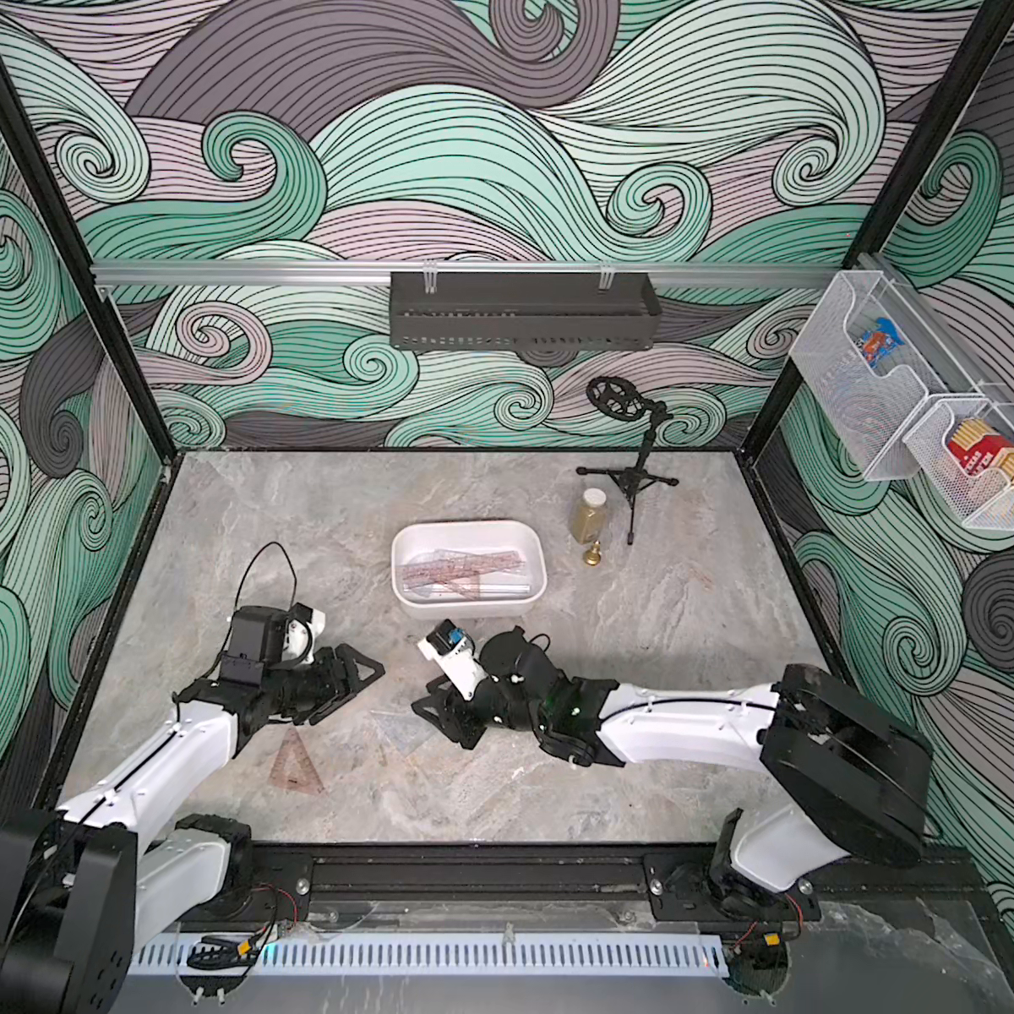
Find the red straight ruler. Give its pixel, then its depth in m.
(444, 565), 1.046 m
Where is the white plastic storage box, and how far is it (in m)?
(458, 569), 1.039 m
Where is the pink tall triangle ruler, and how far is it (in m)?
(466, 586), 1.026 m
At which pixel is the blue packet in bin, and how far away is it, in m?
(885, 336), 0.849 m
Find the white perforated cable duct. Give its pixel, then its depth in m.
(658, 949), 0.711 m
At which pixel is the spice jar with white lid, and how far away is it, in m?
(589, 513), 1.032 m
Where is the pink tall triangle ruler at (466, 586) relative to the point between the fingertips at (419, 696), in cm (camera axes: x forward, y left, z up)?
20.1, -7.5, 11.9
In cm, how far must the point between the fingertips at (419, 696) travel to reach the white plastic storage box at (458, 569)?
26.7
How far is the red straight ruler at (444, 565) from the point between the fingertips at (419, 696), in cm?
27.1
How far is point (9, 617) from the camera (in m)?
0.820
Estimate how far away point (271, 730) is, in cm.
87.8
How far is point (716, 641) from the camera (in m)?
0.973
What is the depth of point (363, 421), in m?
1.215
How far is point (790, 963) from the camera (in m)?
0.702
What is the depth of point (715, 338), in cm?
108.9
